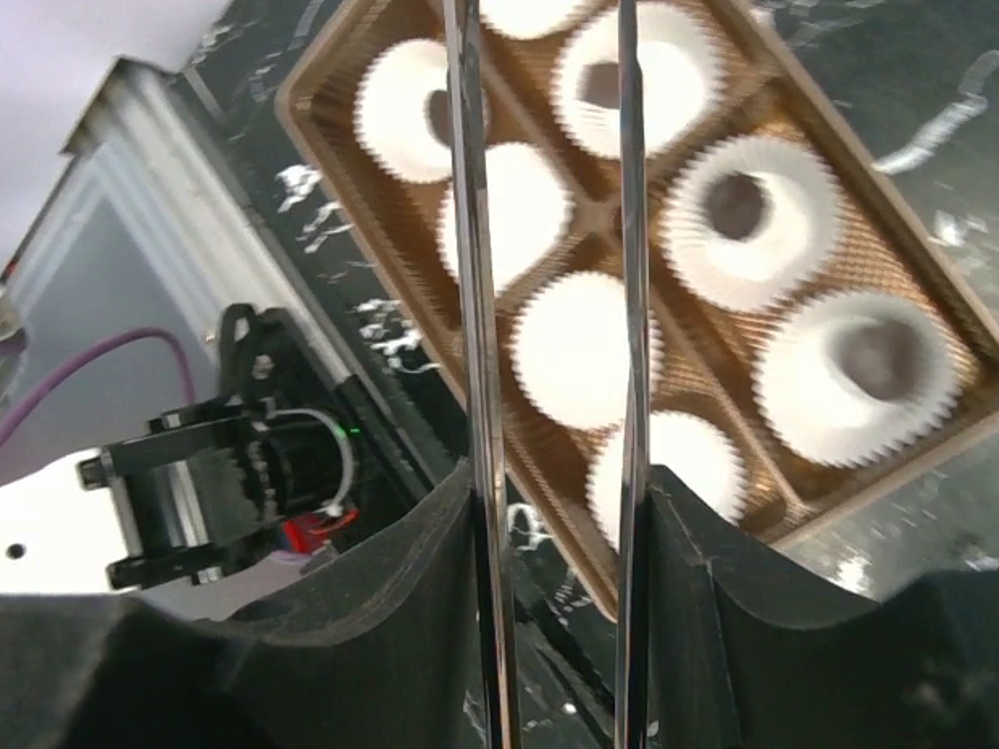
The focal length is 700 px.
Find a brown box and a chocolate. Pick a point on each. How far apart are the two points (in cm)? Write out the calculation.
Brown box: pixel (772, 104), depth ≈ 28.9 cm
Chocolate: pixel (738, 199), depth ≈ 30.9 cm
Difference across the image ≈ 3.5 cm
Depth difference = 30.9 - 28.9 = 2.0 cm
Distance = sqrt(difference across the image^2 + depth difference^2) = sqrt(3.5^2 + 2.0^2) = 4.0 cm
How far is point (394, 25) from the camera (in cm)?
35.0
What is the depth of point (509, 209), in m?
0.344
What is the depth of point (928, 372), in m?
0.283
